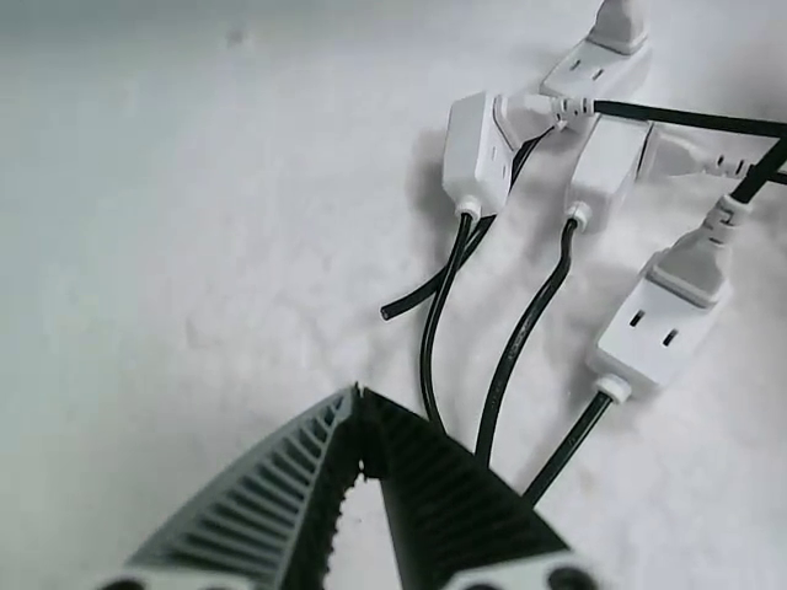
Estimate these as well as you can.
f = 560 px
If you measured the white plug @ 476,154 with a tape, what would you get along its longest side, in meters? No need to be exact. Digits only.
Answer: 0.05
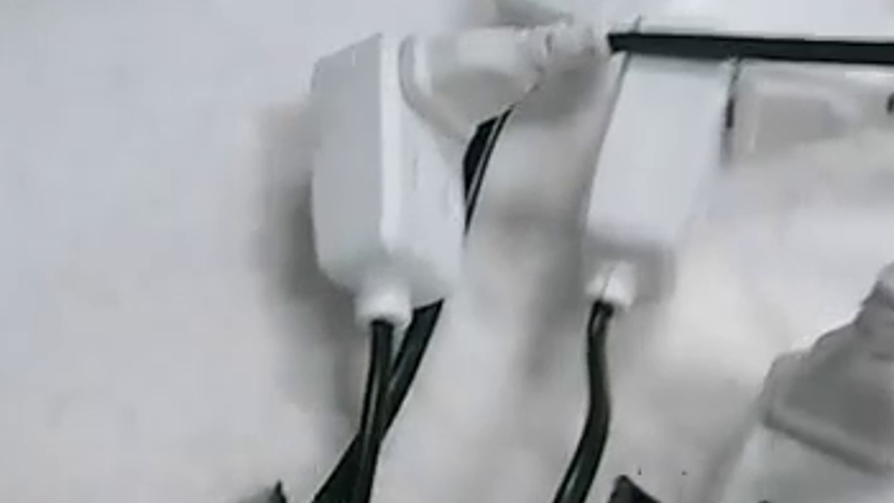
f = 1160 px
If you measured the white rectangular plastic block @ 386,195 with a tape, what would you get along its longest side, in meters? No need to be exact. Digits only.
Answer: 0.05
